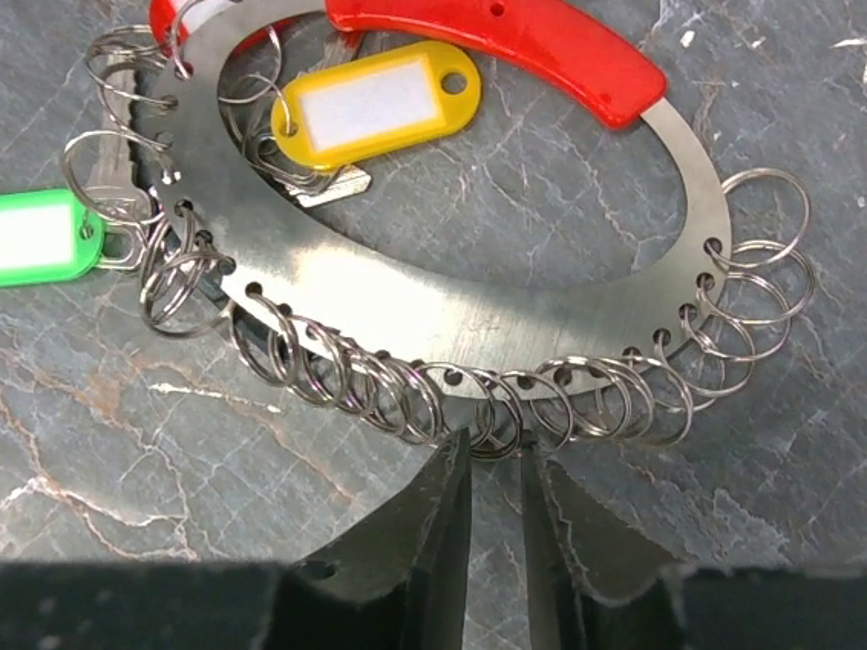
- Does the green-tagged key at pixel column 9, row 238 lie within pixel columns 0 to width / 2?
- yes
- If this photo were mirrored left-to-right, would the green-tagged key at pixel column 9, row 238 then appear to the left of the yellow-tagged key at pixel column 377, row 101?
- no
